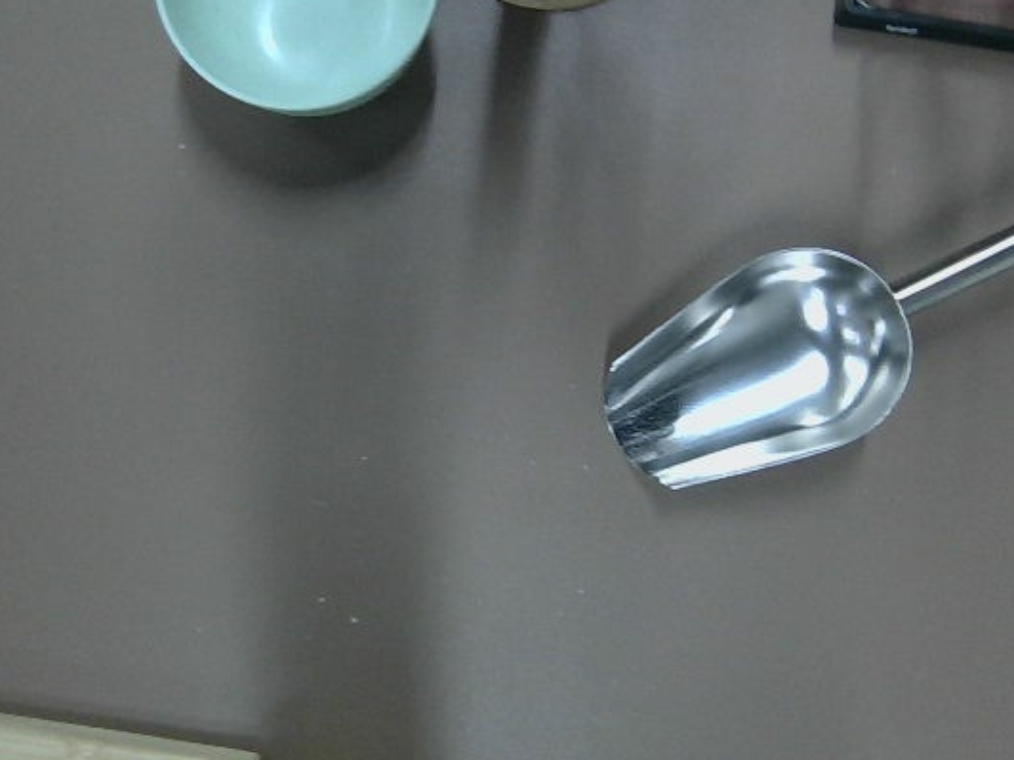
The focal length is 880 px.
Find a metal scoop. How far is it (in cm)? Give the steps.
Pixel: (786, 360)
Edges: (826, 251), (877, 422)
Size in the image = √((877 - 826)² + (422 - 251)²) = 178 px
True size ≈ 8.6 cm
Distance = focal length · true size / size in the image = 880 · 8.6 / 178 = 42.5 cm
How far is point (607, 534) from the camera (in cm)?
45.7
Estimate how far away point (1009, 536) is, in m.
0.457
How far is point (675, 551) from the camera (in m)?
0.457
